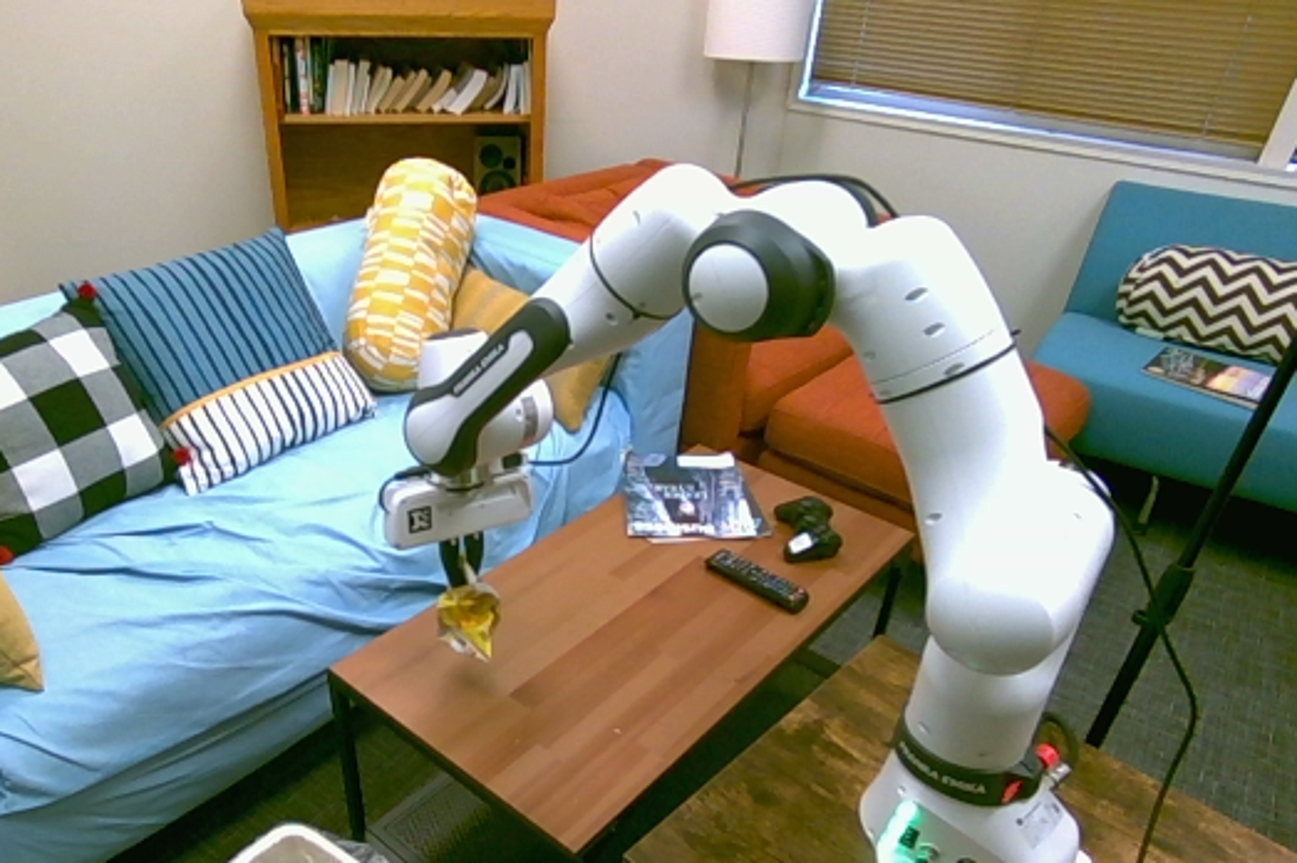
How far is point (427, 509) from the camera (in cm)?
120.7
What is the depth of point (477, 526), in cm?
125.1
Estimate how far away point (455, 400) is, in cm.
101.2
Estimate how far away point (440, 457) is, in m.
1.04
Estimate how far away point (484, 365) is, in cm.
97.8
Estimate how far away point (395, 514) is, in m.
1.18
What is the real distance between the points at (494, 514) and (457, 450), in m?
0.24
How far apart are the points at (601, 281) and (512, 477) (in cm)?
37.7
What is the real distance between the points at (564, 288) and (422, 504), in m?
0.37
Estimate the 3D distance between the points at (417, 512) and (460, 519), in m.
0.06
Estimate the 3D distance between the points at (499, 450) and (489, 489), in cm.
16.9
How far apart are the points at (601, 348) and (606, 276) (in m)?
0.07
